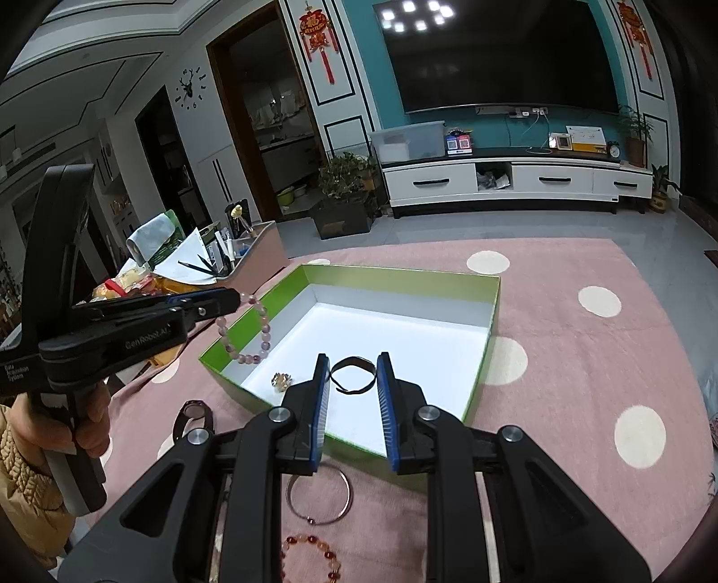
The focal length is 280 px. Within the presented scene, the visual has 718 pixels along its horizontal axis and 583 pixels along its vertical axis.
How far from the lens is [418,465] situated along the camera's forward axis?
0.063 meters

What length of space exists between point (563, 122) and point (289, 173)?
308.1 centimetres

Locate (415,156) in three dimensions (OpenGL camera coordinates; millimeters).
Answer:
(383, 854, -1582)

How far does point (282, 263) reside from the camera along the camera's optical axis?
593 millimetres

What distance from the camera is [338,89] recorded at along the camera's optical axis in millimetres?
1674

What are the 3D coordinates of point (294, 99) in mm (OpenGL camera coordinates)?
(-902, 2842, -3305)

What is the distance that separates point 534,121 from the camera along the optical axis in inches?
53.09

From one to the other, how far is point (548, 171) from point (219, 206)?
3.127 meters

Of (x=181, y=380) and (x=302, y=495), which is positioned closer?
(x=302, y=495)

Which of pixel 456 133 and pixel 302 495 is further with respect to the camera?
pixel 456 133

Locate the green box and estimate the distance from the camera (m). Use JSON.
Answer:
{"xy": [404, 275], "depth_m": 0.317}

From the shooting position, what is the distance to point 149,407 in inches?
12.46

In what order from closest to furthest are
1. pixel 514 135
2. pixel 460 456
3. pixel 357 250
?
pixel 460 456 < pixel 357 250 < pixel 514 135

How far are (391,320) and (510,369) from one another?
164 millimetres

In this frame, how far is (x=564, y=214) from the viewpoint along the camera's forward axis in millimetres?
1370

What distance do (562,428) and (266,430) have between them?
24.6 cm

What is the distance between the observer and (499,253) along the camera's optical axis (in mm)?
416

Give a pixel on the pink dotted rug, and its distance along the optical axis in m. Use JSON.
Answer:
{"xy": [583, 359], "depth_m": 0.214}

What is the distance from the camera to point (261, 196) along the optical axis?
2610 mm
